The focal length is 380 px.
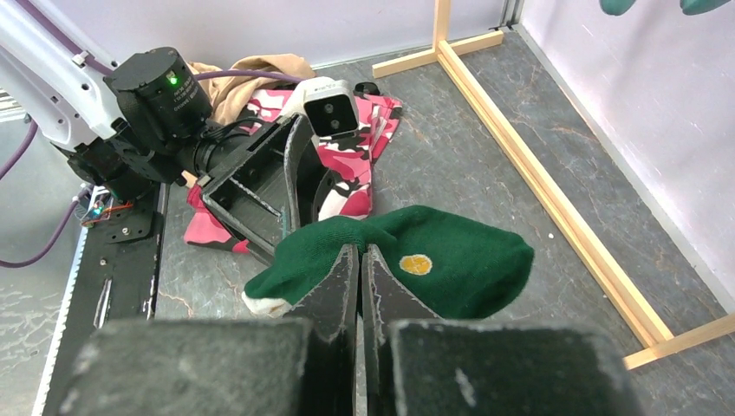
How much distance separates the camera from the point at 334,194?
0.550m

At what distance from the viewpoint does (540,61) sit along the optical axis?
712mm

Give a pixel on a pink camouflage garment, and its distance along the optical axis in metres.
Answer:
(355, 165), 0.582 metres

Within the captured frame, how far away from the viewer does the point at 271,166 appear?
0.924 ft

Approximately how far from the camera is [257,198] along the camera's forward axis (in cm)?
26.0

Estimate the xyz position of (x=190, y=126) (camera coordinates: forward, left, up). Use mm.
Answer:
(307, 144, 68)

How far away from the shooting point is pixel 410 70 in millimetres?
729

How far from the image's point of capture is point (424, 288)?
0.153 m

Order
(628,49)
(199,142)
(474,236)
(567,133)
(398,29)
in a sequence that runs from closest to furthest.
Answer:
(474,236) < (199,142) < (628,49) < (567,133) < (398,29)

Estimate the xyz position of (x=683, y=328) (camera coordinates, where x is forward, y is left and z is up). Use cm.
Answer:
(43.7, -37.4, -14.0)

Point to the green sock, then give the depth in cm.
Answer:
(451, 260), 16.3 cm

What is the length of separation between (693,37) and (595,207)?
23.2cm

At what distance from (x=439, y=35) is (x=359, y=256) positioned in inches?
26.41

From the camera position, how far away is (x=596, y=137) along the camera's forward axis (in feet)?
1.974

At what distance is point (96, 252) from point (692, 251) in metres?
0.835

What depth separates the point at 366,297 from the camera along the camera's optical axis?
0.307 ft

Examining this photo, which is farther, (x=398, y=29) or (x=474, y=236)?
(x=398, y=29)

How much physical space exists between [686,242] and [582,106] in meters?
0.272

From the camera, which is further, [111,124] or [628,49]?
[628,49]
